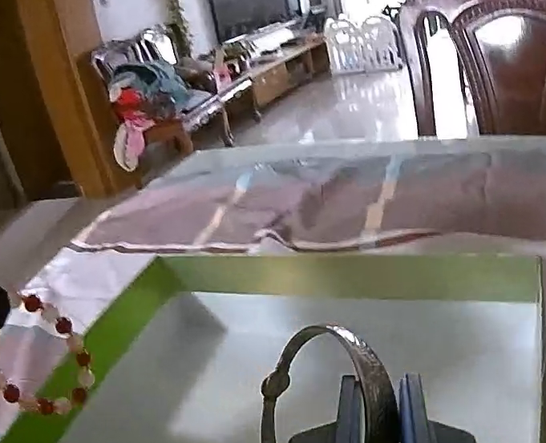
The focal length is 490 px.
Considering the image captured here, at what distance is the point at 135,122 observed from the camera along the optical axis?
10.069ft

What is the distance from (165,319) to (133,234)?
266 millimetres

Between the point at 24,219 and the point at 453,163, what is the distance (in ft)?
12.353

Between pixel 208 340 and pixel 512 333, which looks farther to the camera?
pixel 208 340

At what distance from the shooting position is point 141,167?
3.424 m

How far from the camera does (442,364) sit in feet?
0.939

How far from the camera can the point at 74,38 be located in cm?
295.3

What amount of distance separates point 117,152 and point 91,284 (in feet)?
9.384

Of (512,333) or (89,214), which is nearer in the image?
(512,333)

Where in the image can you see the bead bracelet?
[42, 361]

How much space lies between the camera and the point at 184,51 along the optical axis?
3902mm

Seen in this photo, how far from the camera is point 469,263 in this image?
0.271 meters

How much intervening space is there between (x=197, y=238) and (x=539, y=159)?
1.322ft

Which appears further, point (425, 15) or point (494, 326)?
point (425, 15)

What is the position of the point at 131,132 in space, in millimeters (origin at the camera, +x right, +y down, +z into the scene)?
(-939, -579, 3102)

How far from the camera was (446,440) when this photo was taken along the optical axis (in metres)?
0.085

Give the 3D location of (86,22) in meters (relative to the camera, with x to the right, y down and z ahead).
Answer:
(-1.328, -1.350, 3.033)

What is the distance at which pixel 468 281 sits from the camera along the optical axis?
27.6cm

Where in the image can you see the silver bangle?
(378, 408)
